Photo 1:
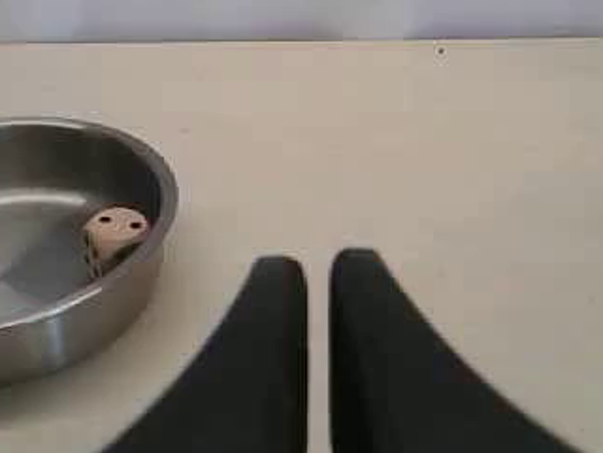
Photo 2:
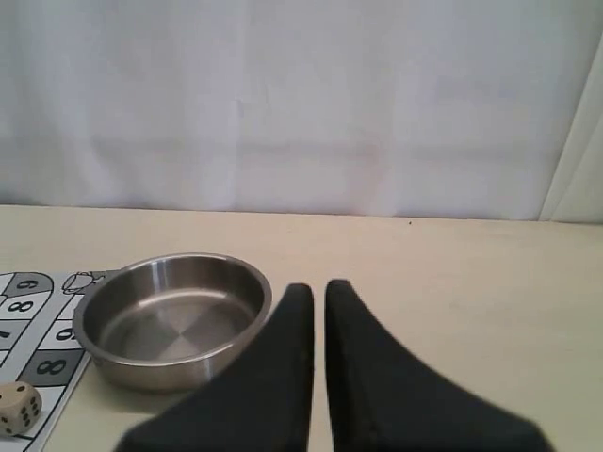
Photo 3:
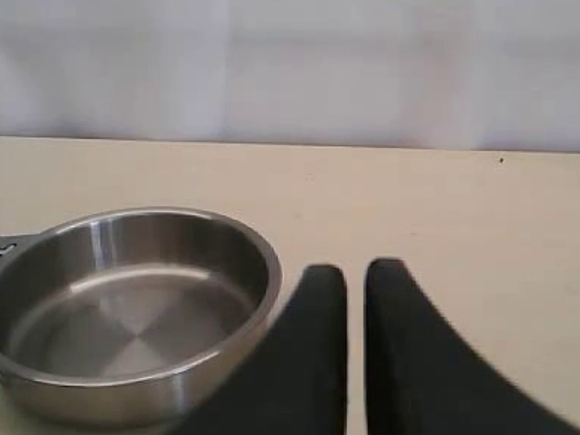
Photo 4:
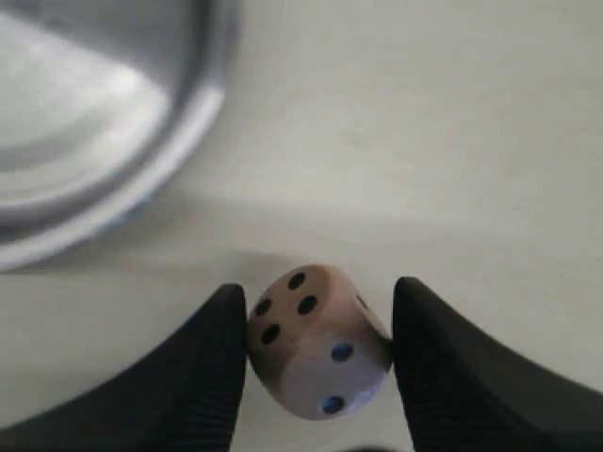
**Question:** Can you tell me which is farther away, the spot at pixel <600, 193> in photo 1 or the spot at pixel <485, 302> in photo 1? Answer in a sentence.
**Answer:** In terms of distance to the camera, between the spot at pixel <600, 193> in photo 1 and the spot at pixel <485, 302> in photo 1 the larger belongs to the spot at pixel <600, 193> in photo 1.

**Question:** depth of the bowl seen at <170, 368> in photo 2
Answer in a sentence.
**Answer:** The camera is separated from the bowl seen at <170, 368> in photo 2 by 0.367 metres.

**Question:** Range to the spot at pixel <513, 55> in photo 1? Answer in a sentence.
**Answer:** Looking through the camera, the spot at pixel <513, 55> in photo 1 is about 0.696 metres away.

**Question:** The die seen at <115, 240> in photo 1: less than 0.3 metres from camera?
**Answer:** No

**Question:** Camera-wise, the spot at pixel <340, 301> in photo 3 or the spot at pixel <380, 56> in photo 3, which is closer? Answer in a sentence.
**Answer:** The spot at pixel <340, 301> in photo 3 and the spot at pixel <380, 56> in photo 3 differ in depth, and the closer of them is the spot at pixel <340, 301> in photo 3.

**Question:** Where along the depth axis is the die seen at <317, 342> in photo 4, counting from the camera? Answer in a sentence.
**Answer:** From where the picture was taken, the die seen at <317, 342> in photo 4 is about 0.103 metres away.

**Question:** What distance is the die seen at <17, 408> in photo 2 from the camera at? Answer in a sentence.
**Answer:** The die seen at <17, 408> in photo 2 appears at a camera distance of 0.350 metres.

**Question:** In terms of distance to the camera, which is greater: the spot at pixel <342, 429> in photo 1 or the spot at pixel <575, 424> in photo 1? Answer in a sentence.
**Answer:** Of the two, the spot at pixel <342, 429> in photo 1 and the spot at pixel <575, 424> in photo 1, the farther is the spot at pixel <575, 424> in photo 1.

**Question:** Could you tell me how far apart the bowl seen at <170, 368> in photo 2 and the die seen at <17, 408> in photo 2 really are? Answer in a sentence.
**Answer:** The direct distance between the bowl seen at <170, 368> in photo 2 and the die seen at <17, 408> in photo 2 works out to 0.113 metres.

